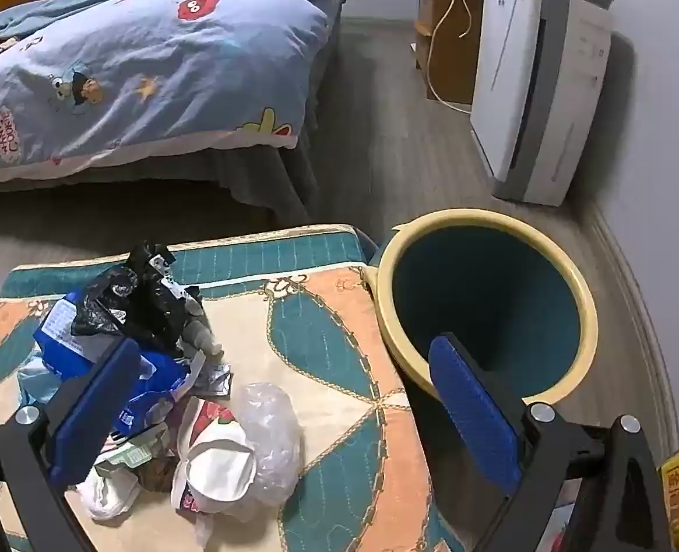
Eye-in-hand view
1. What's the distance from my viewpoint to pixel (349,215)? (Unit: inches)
Around 32.4 inches.
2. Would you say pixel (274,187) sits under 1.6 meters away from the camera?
Yes.
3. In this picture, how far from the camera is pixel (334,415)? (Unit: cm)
Around 29.5 centimeters.
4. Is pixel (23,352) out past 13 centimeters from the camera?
Yes.
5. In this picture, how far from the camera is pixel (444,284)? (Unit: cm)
Around 47.7 centimeters.
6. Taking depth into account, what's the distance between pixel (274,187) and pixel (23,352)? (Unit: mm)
Around 507 millimeters.
